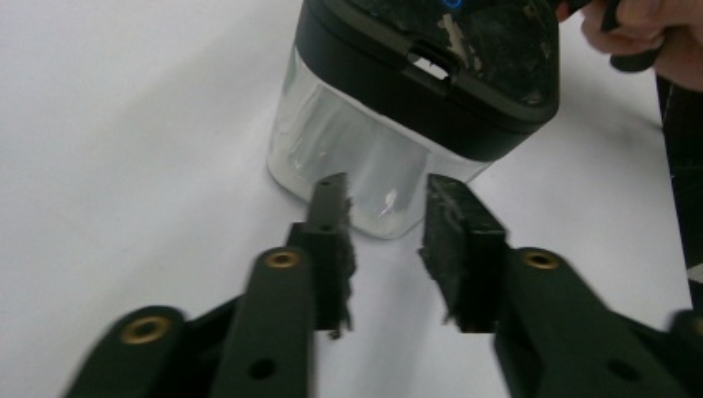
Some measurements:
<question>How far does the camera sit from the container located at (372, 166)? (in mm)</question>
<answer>118</answer>
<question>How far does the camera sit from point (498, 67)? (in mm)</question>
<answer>91</answer>
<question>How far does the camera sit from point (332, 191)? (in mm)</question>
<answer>95</answer>
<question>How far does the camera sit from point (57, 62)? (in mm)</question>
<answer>146</answer>
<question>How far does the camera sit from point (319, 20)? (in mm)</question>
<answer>84</answer>
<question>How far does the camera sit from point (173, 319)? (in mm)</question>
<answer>60</answer>
